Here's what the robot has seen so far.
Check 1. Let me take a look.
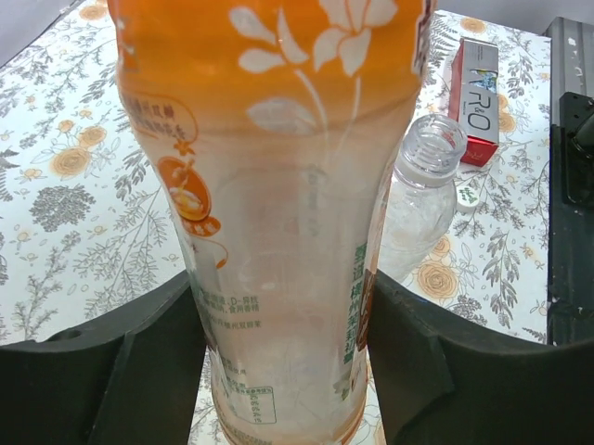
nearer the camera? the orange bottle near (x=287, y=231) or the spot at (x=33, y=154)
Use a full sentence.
Between the orange bottle near (x=287, y=231) and the spot at (x=33, y=154), the one more in the foreground is the orange bottle near (x=287, y=231).

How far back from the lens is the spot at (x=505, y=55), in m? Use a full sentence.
Along the camera's viewing axis, the spot at (x=505, y=55) is 0.547 metres out.

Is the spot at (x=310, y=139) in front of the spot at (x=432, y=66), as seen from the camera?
Yes

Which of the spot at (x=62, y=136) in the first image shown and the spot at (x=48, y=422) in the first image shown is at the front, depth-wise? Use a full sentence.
Checking the spot at (x=62, y=136) in the first image shown against the spot at (x=48, y=422) in the first image shown, the one with less depth is the spot at (x=48, y=422) in the first image shown.

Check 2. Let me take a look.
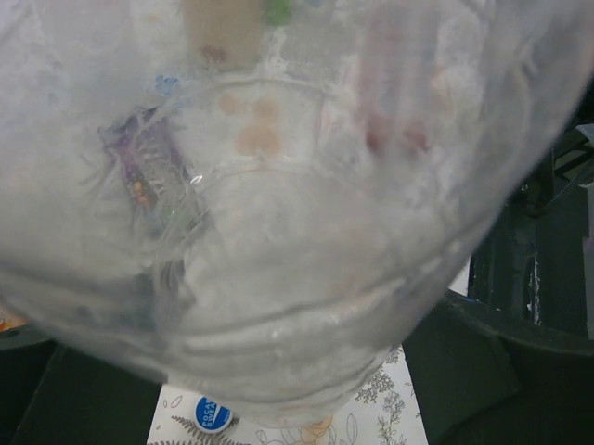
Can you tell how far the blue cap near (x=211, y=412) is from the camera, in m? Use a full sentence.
Measured from the camera, the blue cap near (x=211, y=412) is 0.258 metres away.

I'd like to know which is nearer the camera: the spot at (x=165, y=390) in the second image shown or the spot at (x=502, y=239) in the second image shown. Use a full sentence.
In the depth comparison of the spot at (x=165, y=390) in the second image shown and the spot at (x=502, y=239) in the second image shown, the closer one is the spot at (x=165, y=390) in the second image shown.

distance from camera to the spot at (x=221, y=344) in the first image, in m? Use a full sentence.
The depth at the spot at (x=221, y=344) in the first image is 0.109 metres.

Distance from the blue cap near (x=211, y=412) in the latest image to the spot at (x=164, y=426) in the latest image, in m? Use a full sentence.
The spot at (x=164, y=426) in the latest image and the blue cap near (x=211, y=412) in the latest image sit about 0.038 metres from each other.

